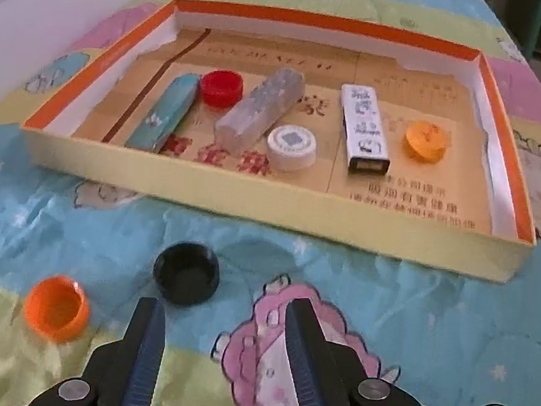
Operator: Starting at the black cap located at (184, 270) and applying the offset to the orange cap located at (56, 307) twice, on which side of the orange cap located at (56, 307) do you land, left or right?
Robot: Left
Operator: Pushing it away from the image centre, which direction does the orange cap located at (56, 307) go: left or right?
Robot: Left
